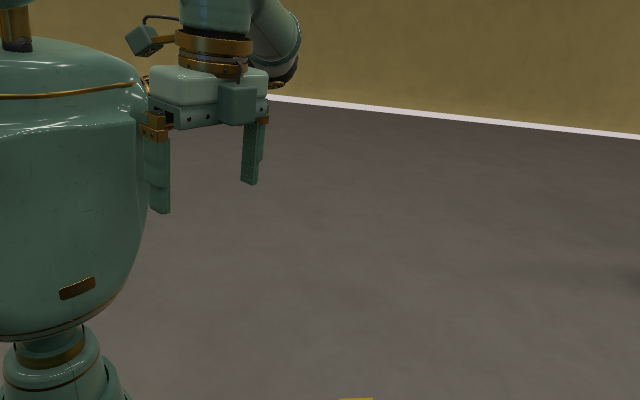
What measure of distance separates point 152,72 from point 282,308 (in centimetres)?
208.2

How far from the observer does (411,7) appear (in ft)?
23.929

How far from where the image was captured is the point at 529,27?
7.748 metres

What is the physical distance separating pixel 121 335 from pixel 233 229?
116.7 centimetres

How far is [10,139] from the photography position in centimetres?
59.8

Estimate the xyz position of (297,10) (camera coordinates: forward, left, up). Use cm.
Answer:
(704.3, 37.0, 311.4)

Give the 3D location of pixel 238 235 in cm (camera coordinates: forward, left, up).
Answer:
(297.3, 56.5, -24.6)

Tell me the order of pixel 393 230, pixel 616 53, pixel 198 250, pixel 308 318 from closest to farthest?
pixel 308 318, pixel 198 250, pixel 393 230, pixel 616 53

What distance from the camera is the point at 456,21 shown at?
7507mm

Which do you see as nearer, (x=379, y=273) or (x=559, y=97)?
(x=379, y=273)

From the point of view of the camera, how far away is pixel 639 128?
9.018 metres

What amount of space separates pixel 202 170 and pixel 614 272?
348.7 cm

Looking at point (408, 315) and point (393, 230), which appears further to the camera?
point (393, 230)

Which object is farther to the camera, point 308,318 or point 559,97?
point 559,97

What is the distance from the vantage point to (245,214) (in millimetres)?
3273

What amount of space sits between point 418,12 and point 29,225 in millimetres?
7738

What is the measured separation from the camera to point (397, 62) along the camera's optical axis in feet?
25.116

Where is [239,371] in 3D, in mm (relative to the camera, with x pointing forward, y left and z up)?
(1902, 357, -761)

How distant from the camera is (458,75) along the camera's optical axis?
792.9cm

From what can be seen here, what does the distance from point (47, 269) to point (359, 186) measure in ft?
11.625

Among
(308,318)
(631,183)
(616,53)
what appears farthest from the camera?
(616,53)

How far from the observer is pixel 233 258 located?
270.7 centimetres

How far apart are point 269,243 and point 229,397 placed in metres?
1.272
